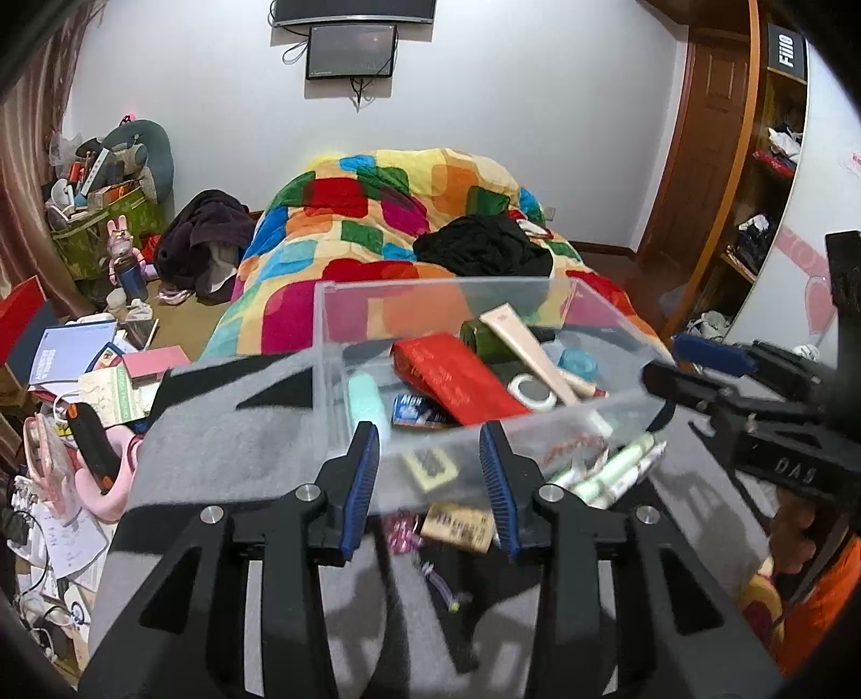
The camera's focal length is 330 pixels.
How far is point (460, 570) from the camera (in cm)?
15.5
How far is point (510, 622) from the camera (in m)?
0.13
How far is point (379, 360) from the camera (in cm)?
29.5
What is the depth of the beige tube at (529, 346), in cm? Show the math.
True size ≈ 9.5 cm
Edge pixels: (492, 310), (571, 388)
Size in pixels = √((571 - 492)² + (388 - 310)²) = 111 px
Distance = focal length × true size / size in pixels = 330 × 9.5 / 111 = 28.2 cm
